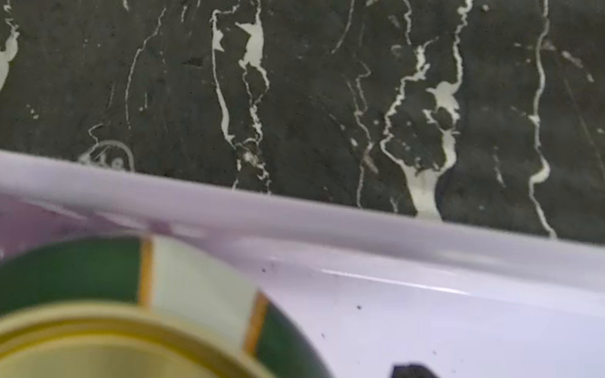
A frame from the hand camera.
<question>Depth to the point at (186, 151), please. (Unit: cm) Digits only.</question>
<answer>16.6</answer>
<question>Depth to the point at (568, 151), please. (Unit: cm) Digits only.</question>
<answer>19.3</answer>
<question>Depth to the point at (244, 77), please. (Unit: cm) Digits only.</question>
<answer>17.2</answer>
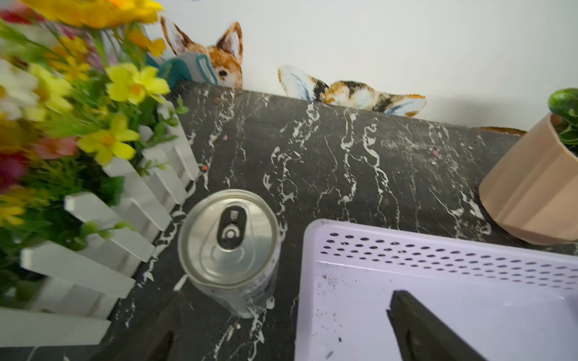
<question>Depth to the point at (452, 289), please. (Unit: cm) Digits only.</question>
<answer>25.1</answer>
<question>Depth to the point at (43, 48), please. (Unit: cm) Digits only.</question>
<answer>12.9</answer>
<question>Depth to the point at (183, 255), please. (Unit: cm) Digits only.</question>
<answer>11.5</answer>
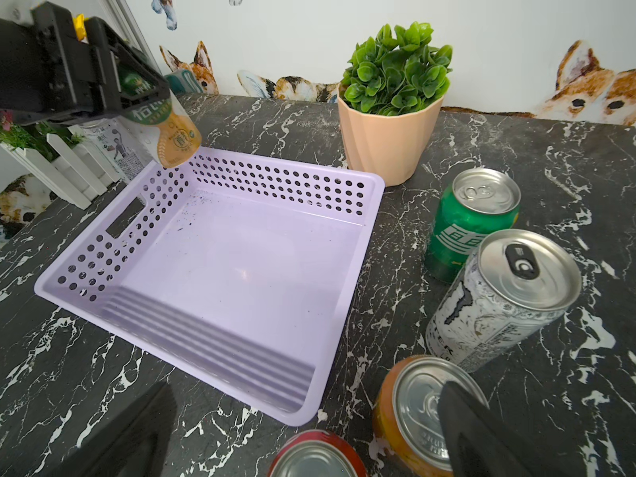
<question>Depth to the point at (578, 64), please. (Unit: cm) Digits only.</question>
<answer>43.4</answer>
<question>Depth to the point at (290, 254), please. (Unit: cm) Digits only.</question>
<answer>37.1</answer>
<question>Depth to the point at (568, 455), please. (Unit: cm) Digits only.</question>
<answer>22.9</answer>
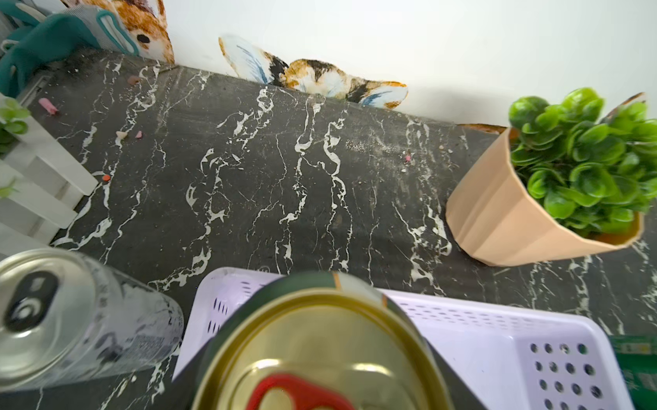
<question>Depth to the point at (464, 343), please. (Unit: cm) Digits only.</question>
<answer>28.7</answer>
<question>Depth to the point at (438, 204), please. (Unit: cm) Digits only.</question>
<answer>36.2</answer>
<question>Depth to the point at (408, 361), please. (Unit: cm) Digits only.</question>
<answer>6.7</answer>
